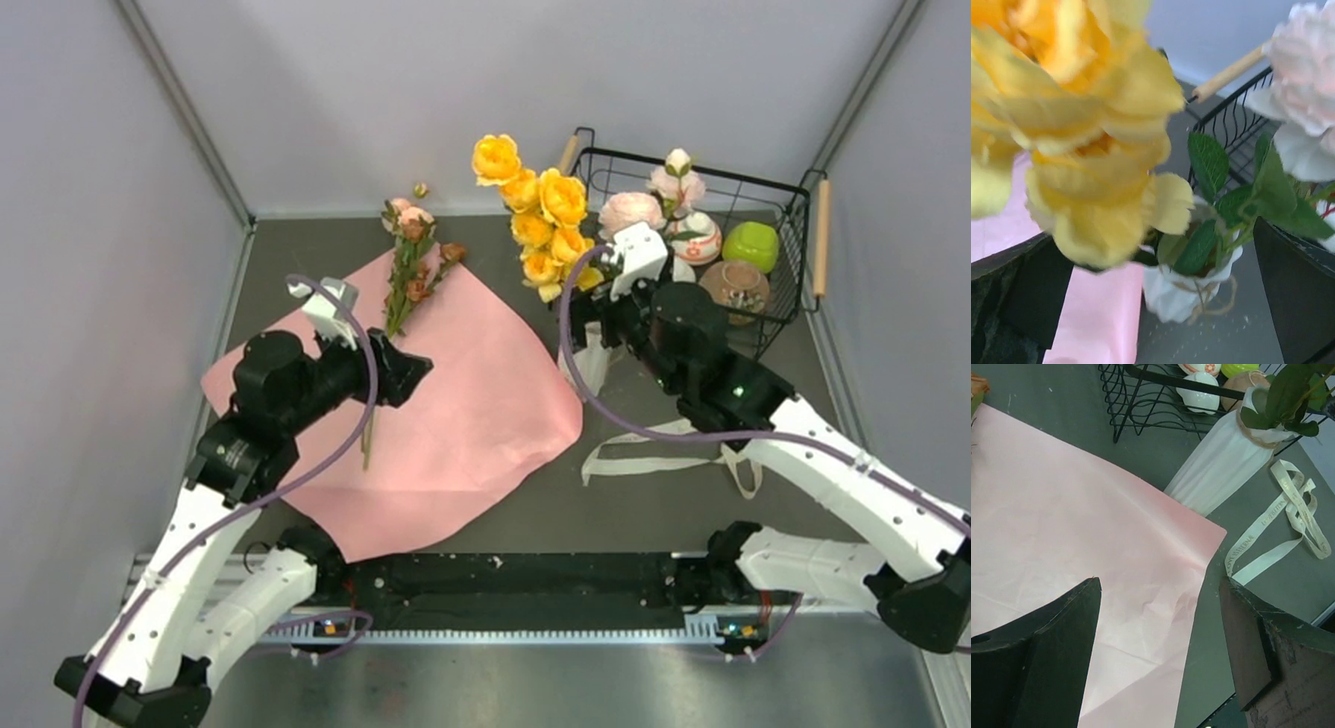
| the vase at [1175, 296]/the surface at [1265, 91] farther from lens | vase at [1175, 296] |
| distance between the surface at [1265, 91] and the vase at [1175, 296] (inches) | 7.3 |
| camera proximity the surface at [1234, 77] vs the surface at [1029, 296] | surface at [1029, 296] |
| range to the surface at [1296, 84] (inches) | 3.7 |
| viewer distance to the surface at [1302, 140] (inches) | 4.0 |
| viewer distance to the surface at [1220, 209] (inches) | 6.9 |
